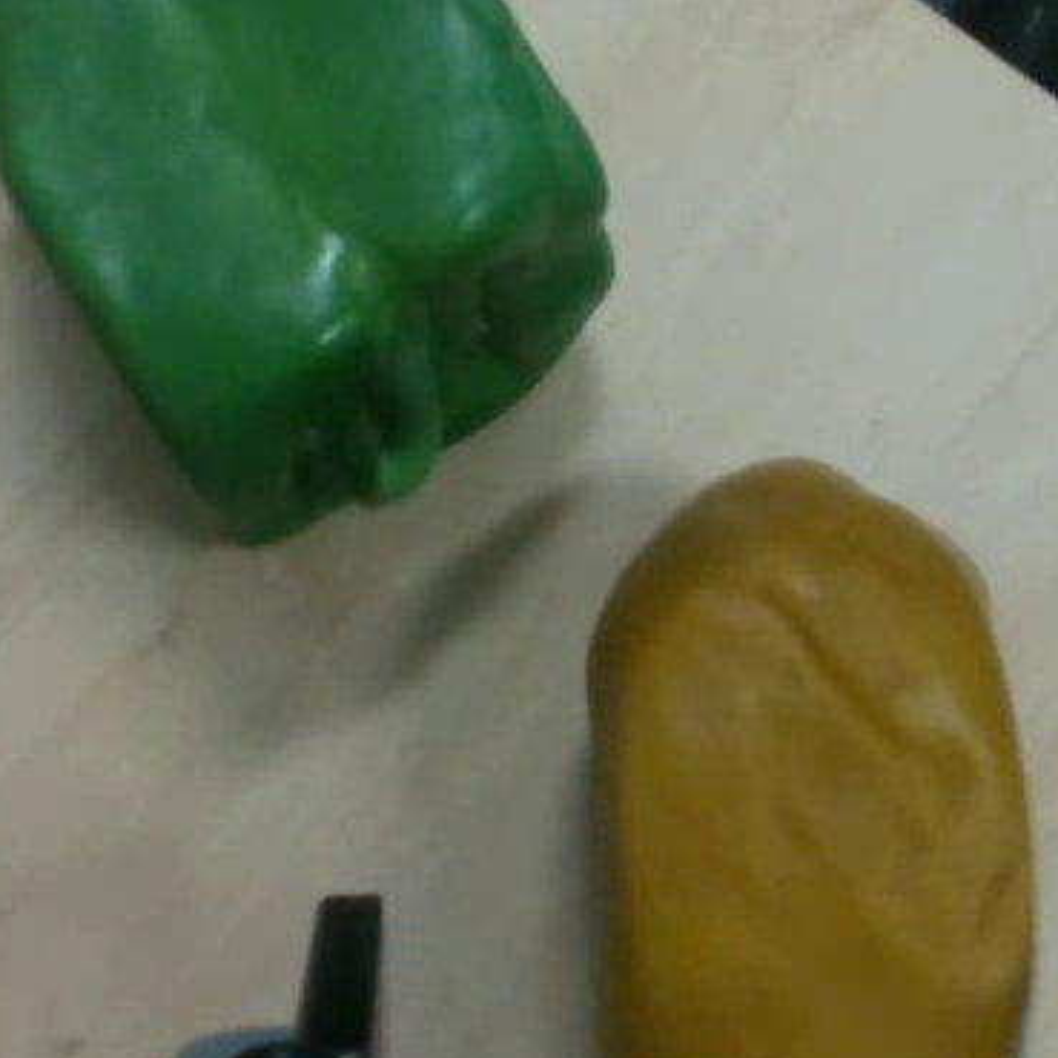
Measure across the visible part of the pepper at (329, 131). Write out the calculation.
Actual size ≈ 6.4 cm
Endpoints: (72, 292), (513, 17)
Size in the image = √((513 − 72)² + (292 − 17)²) = 520 px
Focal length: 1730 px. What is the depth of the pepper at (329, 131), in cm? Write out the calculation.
Distance = focal length × actual size / size in the image = 1730 × 6.4 / 520 = 21.3 cm
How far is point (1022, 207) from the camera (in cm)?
27.5
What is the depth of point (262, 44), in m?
0.211
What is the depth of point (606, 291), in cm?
25.1
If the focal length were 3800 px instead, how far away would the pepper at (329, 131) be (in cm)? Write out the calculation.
Distance = focal length × actual size / size in the image = 3800 × 6.4 / 520 = 46.8 cm
